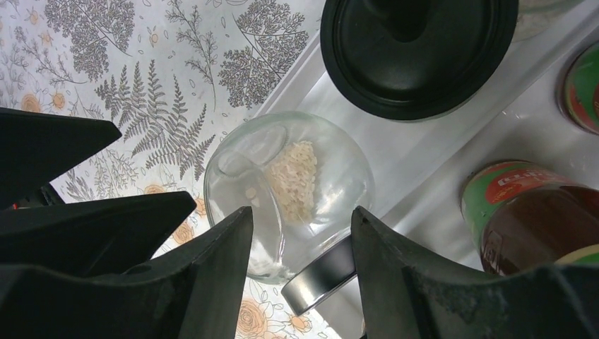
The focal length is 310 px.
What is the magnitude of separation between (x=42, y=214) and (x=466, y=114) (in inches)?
8.56

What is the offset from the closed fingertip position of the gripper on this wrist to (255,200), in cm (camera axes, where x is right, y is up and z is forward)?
(-2.2, 0.5, 0.0)

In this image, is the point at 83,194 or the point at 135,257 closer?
the point at 135,257

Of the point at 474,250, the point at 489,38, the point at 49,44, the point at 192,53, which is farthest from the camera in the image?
the point at 49,44

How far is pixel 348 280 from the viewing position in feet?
0.446

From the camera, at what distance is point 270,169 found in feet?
0.477

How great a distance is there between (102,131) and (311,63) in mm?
136

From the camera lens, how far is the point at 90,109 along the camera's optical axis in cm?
32.7

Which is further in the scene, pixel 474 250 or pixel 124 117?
pixel 124 117

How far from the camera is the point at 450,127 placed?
0.647 ft

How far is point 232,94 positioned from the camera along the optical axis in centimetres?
25.7

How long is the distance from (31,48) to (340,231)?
1.388 feet

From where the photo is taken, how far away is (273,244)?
0.495 feet

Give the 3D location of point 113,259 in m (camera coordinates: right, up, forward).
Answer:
(-0.076, -0.035, 0.121)

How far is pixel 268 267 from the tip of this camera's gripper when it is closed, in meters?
0.034

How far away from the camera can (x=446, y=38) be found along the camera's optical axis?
0.093 metres

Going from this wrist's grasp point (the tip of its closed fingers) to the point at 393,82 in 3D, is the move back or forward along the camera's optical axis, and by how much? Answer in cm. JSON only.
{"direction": "back", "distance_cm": 4.7}

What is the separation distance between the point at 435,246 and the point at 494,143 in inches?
3.09

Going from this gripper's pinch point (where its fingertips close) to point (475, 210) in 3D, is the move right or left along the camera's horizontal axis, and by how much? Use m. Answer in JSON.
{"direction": "right", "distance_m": 0.076}

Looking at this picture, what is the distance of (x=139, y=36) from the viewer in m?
0.285

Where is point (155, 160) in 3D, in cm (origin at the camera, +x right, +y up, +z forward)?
(-14.6, 1.2, 30.3)

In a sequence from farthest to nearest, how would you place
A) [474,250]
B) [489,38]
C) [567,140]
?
[474,250]
[567,140]
[489,38]

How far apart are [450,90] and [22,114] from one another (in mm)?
197

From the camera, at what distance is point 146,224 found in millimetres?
128

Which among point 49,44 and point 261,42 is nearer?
point 261,42

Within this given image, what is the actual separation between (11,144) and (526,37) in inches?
11.27

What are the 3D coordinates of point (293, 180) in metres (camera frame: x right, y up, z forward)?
(-0.004, -0.003, 0.144)
